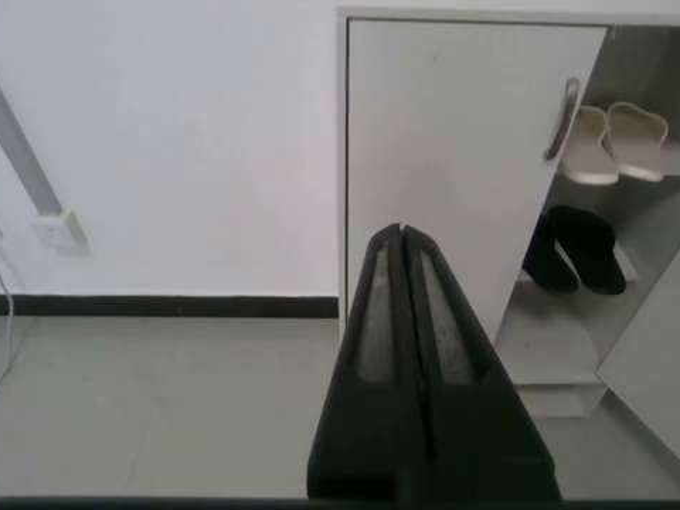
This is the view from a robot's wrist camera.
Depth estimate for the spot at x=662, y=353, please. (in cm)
65

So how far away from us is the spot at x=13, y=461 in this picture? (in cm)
84

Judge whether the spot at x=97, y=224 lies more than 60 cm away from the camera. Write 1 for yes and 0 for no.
1

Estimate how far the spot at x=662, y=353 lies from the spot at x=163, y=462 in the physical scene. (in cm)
83

